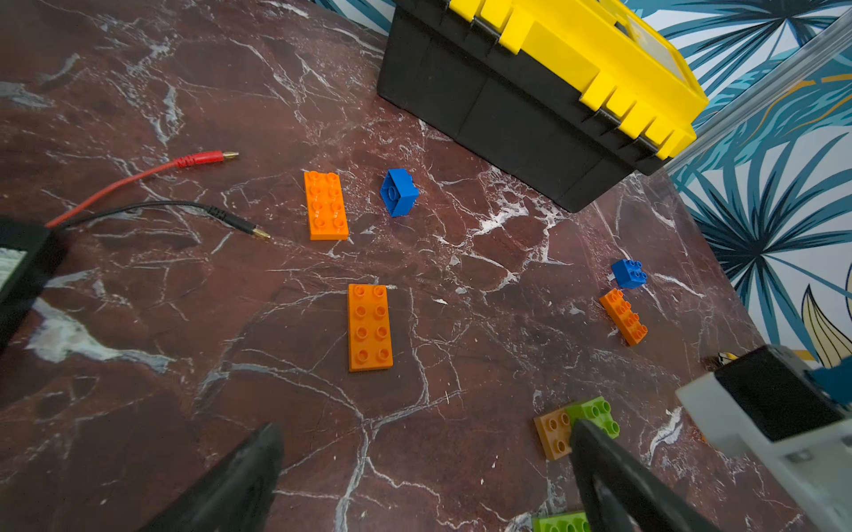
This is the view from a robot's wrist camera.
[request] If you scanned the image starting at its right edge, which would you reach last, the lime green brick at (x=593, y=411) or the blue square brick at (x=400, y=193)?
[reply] the blue square brick
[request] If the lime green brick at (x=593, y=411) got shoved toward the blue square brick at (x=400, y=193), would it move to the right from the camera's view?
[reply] no
